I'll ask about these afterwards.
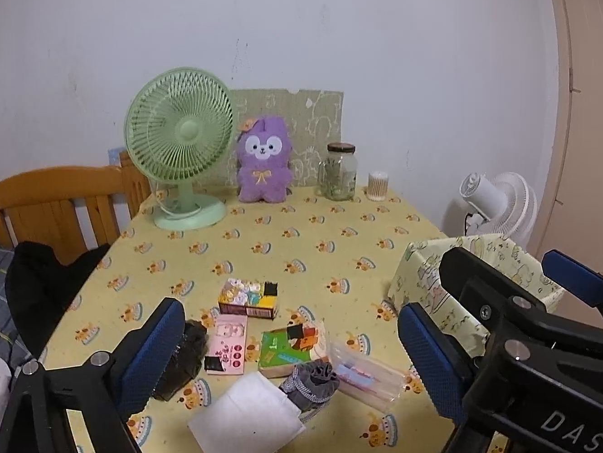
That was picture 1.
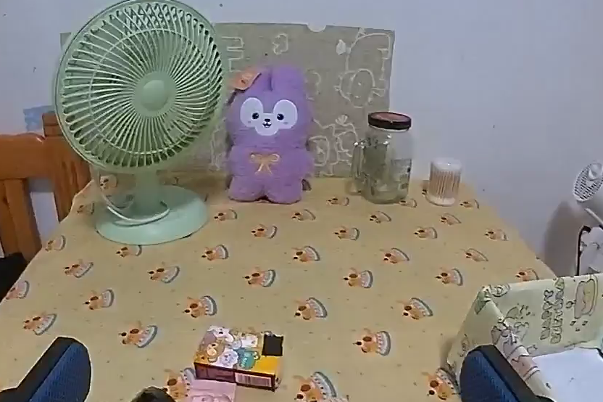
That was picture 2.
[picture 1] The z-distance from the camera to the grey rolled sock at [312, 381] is 20.5 centimetres.
